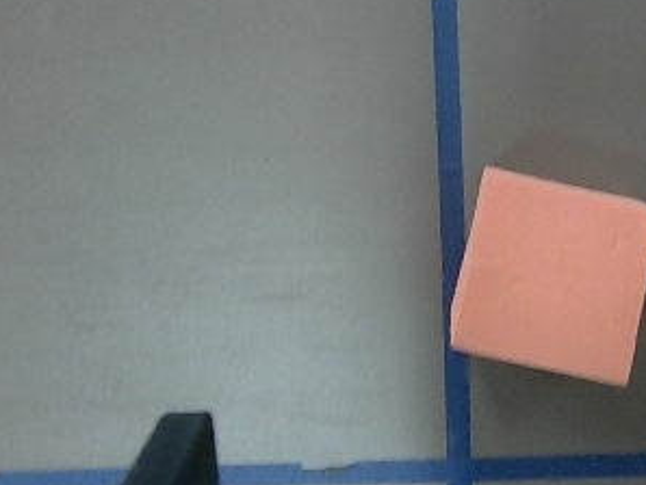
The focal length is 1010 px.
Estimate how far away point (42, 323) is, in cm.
40.6
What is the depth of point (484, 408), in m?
0.406
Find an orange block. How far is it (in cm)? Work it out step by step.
Pixel: (562, 256)
Edge pixels: (535, 366), (576, 186)
Size in the image = sqrt((576 - 535)^2 + (366 - 186)^2) = 185 px
True size: about 6.2 cm
Depth = focal length * true size / size in the image = 1010 * 6.2 / 185 = 33.8 cm
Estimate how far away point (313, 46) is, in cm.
39.5
